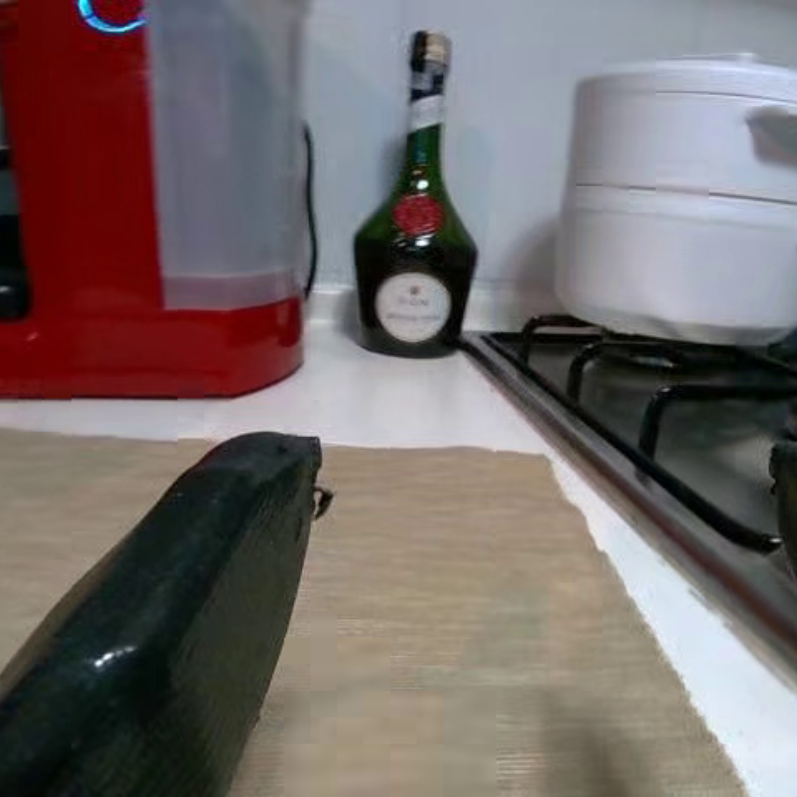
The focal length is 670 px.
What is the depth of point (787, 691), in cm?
19.0
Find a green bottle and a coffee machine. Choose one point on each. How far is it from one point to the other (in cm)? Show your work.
Green bottle: at (417, 253), depth ≈ 51.9 cm
Coffee machine: at (143, 273), depth ≈ 36.6 cm
Offset across the image ≈ 13.9 cm
Depth offset = 51.9 − 36.6 = 15.3 cm
Straight-line distance = √(offset across the image² + depth offset²) = √(13.9² + 15.3²) = 20.7 cm
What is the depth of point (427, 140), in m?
0.524
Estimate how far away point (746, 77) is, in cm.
40.1
